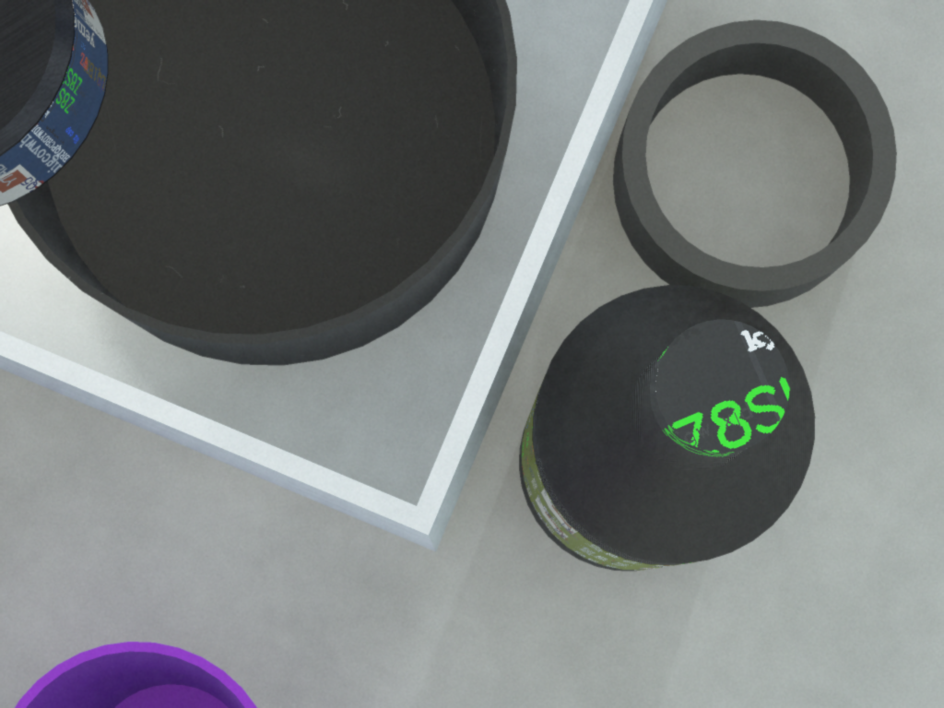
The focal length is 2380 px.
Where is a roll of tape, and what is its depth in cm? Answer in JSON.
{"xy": [793, 68], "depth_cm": 82.4}
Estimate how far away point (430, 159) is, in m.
0.837
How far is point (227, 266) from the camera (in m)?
0.832
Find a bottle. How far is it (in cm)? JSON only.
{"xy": [666, 430], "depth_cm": 54.4}
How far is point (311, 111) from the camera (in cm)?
83.8
